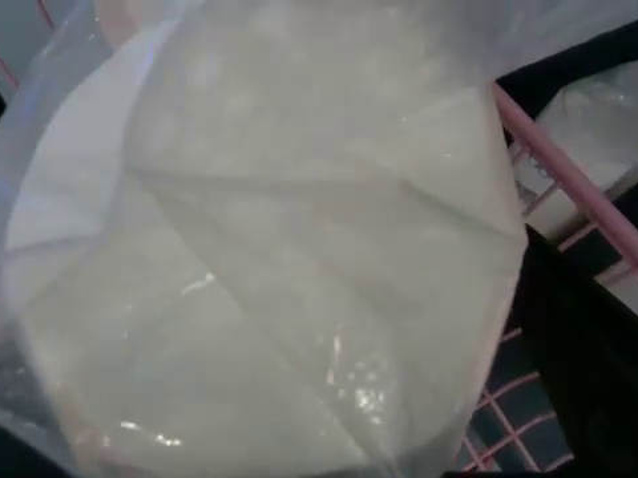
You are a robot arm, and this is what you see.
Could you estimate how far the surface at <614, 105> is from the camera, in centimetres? 29.6 cm.
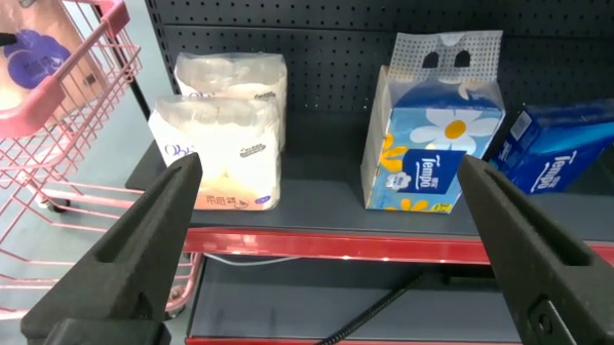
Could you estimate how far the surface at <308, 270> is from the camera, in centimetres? 88.9 cm.
